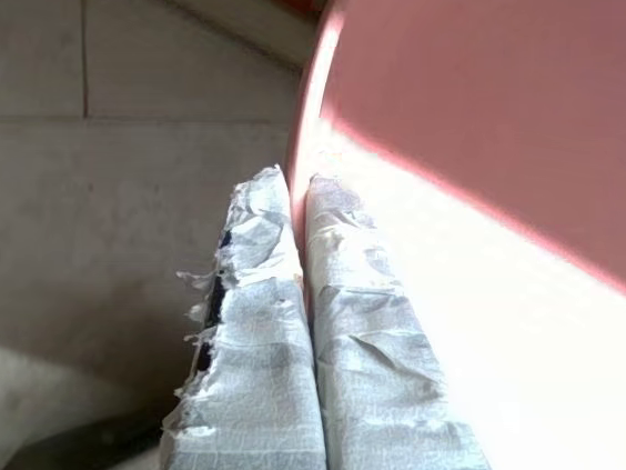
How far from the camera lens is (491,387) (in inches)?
6.95

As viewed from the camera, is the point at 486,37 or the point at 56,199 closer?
the point at 486,37

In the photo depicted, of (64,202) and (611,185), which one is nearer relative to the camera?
(611,185)

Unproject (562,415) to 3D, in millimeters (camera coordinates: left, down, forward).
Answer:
(-62, 45, 187)

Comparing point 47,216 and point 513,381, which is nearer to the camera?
point 513,381

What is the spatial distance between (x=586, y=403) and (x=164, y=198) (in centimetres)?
51.8

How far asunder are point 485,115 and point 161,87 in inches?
20.37

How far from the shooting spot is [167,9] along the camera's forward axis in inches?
25.05

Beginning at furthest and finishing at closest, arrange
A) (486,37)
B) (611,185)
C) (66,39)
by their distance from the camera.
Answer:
1. (66,39)
2. (611,185)
3. (486,37)

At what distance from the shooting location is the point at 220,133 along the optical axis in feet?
2.213

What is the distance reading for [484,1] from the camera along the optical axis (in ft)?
0.540

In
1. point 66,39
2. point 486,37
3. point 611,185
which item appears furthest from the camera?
point 66,39

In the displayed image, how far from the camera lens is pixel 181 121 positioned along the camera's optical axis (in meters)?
0.657

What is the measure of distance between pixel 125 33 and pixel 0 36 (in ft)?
0.348

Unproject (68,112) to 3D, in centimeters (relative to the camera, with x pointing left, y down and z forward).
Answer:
(21.5, -10.6, 61.2)

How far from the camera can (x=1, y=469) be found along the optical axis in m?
0.573

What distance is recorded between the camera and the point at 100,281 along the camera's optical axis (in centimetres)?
63.9

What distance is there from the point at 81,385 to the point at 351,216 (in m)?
0.585

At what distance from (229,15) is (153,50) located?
0.082 meters

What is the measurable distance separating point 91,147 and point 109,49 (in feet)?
0.286

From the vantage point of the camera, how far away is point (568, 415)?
0.188m

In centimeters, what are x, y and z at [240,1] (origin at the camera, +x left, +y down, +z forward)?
(6.0, -18.8, 58.1)

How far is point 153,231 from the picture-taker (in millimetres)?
657
